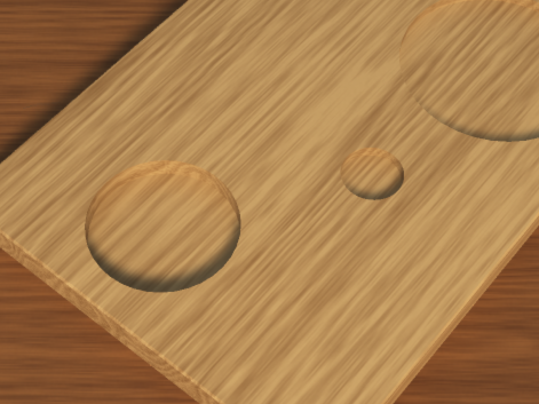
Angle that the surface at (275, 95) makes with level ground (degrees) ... 0
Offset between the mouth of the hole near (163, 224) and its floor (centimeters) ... 0.5
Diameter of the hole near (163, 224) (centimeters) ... 3.4
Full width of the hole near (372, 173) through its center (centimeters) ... 1.4
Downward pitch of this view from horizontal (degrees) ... 57
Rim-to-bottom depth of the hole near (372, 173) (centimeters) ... 0.3
